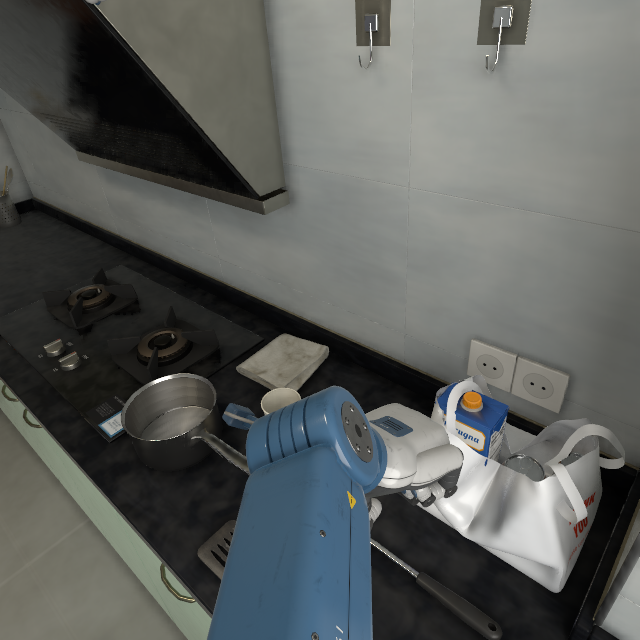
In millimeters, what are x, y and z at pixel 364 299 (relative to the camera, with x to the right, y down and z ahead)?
(94, -43, 1002)

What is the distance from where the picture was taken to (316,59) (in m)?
0.801

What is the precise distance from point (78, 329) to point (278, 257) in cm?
61.1

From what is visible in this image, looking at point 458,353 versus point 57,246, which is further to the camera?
point 57,246

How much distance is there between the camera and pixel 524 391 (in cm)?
82.4

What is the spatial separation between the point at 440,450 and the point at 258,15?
0.771 metres

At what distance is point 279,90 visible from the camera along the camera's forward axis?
2.914 feet

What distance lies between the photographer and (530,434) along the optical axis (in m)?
0.792

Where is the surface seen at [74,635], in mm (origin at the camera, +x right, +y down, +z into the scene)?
(-744, 956, 1440)

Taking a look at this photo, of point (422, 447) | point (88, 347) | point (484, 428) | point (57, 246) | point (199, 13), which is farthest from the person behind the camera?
point (57, 246)

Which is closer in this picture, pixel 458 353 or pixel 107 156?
pixel 458 353

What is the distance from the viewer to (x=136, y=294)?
1405mm

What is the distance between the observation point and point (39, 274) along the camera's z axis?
161.9 cm

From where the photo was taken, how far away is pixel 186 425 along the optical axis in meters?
0.974

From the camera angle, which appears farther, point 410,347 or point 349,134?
point 410,347

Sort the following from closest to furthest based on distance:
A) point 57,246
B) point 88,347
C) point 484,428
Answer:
point 484,428 → point 88,347 → point 57,246

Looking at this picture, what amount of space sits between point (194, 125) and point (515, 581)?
86.2cm

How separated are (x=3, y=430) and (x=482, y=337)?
225.9 cm

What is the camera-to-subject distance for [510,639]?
0.619 metres

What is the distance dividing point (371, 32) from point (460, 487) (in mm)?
688

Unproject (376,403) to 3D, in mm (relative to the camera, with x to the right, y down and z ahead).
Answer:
(118, 174, 991)

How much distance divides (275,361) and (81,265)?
0.956 m

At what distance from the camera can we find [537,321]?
0.754 metres
